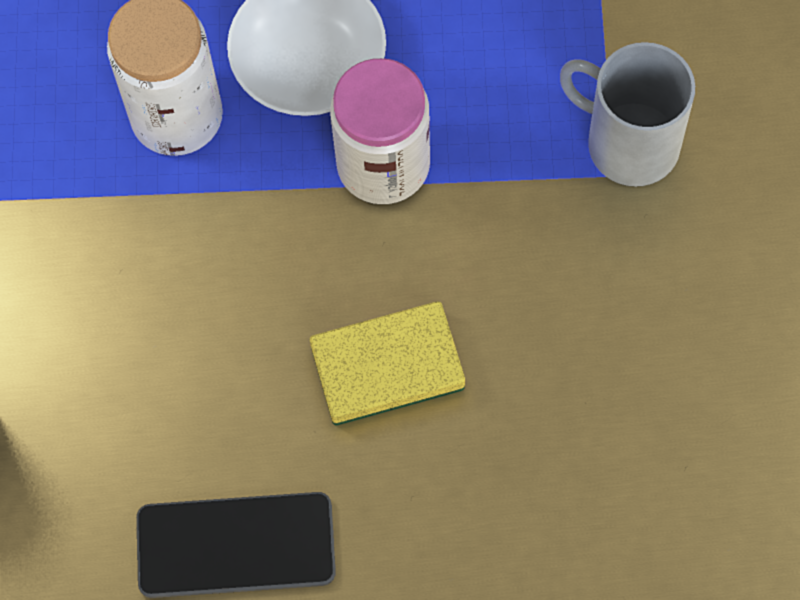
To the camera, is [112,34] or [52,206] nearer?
[112,34]

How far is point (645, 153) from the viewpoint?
1.710 meters

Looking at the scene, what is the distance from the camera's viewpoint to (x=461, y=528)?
167.2cm

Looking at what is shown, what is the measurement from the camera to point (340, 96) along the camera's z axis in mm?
1665

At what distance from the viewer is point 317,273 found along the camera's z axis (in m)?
1.752

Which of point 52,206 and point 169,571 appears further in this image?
point 52,206

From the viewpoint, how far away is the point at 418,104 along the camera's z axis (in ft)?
5.451

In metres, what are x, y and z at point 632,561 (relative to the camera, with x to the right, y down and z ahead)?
(0.187, 0.210, 1.660)

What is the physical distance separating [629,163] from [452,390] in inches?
9.52

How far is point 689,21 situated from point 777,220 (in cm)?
20.2

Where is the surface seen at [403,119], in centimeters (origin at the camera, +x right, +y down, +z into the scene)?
(0.3, -14.5, 165.7)

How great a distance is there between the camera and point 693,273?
1.745 meters

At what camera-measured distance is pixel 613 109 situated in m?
1.794

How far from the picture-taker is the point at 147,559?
1.660 m

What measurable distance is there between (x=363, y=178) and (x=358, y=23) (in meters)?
0.171

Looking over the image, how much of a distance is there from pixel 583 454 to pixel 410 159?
280 mm

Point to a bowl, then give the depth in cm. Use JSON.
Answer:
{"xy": [301, 49], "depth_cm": 182.0}

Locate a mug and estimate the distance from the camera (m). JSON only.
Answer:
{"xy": [638, 100], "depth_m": 1.789}
